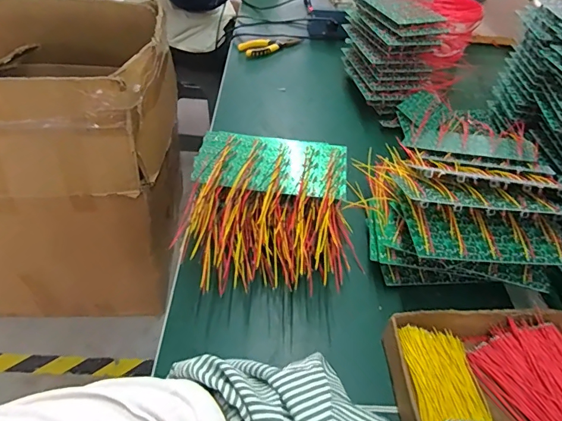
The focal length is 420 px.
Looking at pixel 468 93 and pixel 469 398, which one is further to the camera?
pixel 468 93

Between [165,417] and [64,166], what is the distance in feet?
2.503

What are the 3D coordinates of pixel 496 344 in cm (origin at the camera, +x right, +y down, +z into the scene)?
(22.9, 13.9, 47.4)

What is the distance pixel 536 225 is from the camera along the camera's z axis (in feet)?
1.644

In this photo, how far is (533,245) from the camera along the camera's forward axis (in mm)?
478

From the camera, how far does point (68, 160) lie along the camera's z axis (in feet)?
2.775

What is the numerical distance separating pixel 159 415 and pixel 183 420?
0.48 inches

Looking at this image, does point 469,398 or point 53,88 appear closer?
point 469,398

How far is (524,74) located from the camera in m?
0.691

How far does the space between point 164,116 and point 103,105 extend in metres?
0.203

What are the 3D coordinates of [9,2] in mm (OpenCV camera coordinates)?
(-716, -547, 1043)

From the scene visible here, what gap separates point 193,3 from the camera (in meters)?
1.214

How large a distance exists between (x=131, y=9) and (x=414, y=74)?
79.2 centimetres

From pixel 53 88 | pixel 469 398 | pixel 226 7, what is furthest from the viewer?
pixel 226 7

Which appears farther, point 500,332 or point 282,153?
point 282,153

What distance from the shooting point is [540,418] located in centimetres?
43.0

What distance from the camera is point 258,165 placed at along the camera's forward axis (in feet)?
1.753

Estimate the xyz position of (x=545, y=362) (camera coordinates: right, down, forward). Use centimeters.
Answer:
(26.7, 15.0, 45.5)

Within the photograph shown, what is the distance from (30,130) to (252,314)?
23.65 inches

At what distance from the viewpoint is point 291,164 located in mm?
541

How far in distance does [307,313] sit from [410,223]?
0.154m

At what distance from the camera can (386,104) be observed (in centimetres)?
75.8

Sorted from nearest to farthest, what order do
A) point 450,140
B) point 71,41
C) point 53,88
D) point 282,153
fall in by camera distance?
point 282,153 < point 450,140 < point 53,88 < point 71,41
